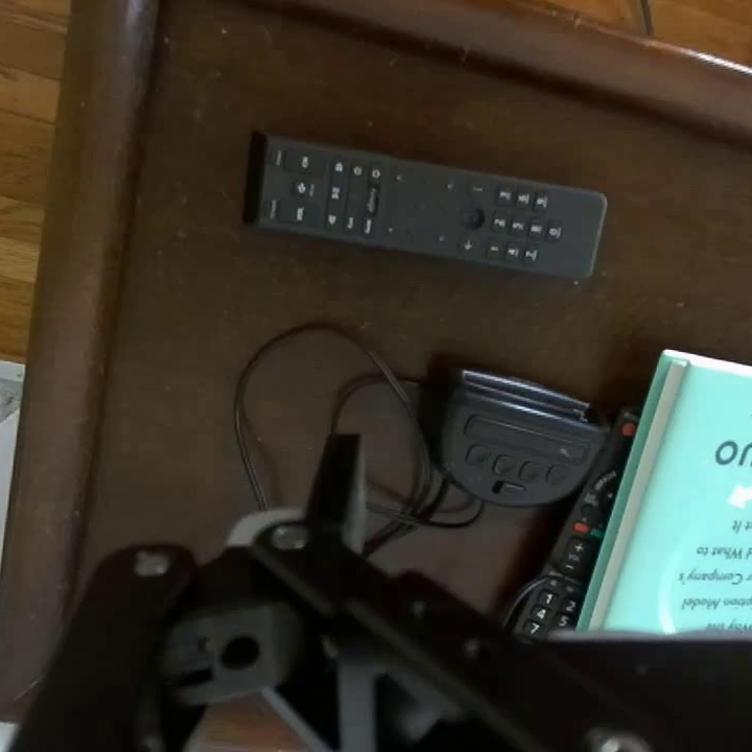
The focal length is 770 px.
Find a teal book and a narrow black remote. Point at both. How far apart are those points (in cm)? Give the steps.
Teal book: at (700, 570), depth ≈ 42.4 cm
Narrow black remote: at (343, 194), depth ≈ 37.7 cm
Offset in the image plane ≈ 27.6 cm
Depth offset = 42.4 - 37.7 = 4.7 cm
Distance = sqrt(offset in the image plane^2 + depth offset^2) = sqrt(27.6^2 + 4.7^2) = 28.0 cm
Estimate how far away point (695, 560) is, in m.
0.420
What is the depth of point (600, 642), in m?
0.093
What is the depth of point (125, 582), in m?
0.102
